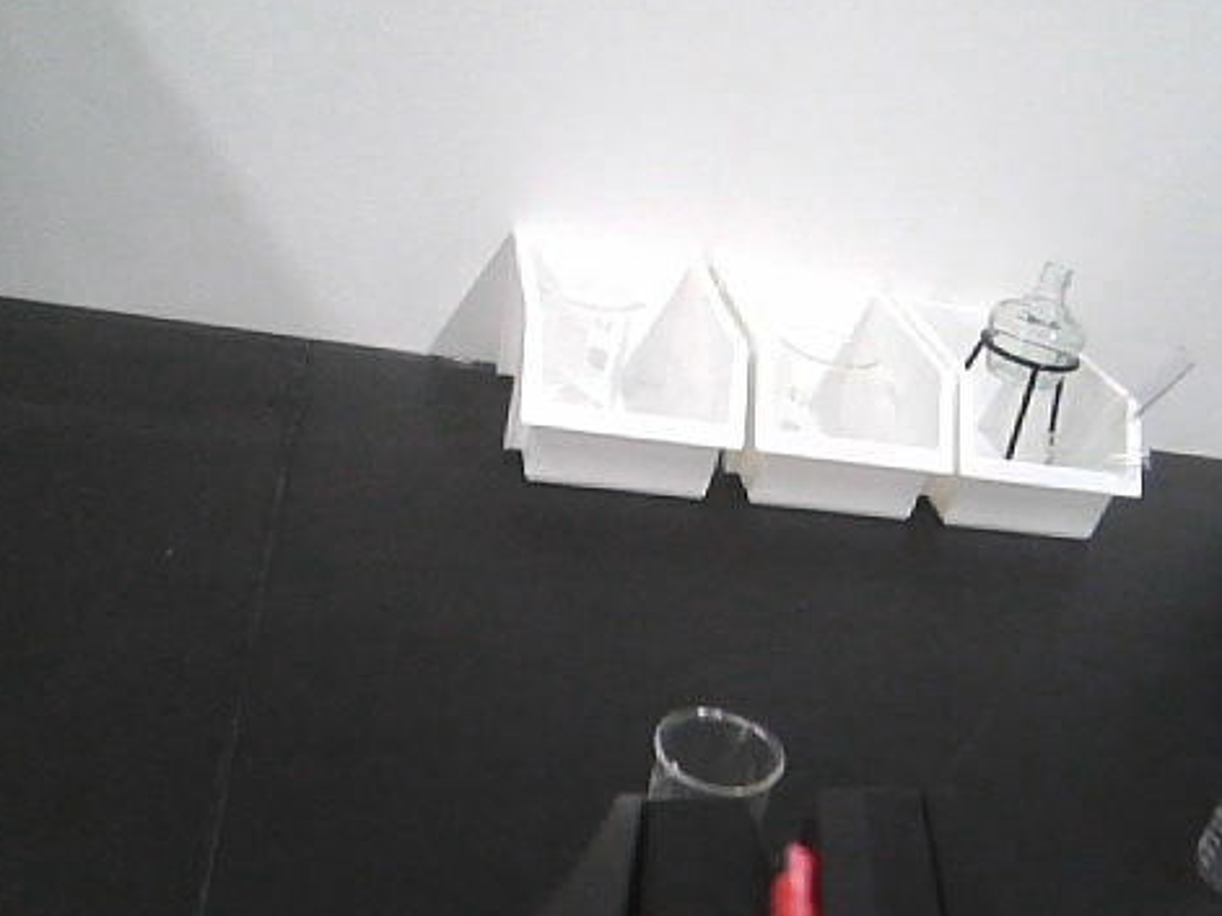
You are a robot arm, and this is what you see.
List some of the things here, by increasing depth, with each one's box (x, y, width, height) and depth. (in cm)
- clear glass cup: [649, 706, 137, 117], 57.4 cm
- clear glass cup: [778, 327, 117, 112], 94.4 cm
- white plastic bin: [905, 301, 239, 239], 96.4 cm
- white plastic bin: [719, 259, 236, 260], 96.7 cm
- clear glass cup: [542, 288, 104, 117], 101.2 cm
- white plastic bin: [503, 226, 244, 272], 103.5 cm

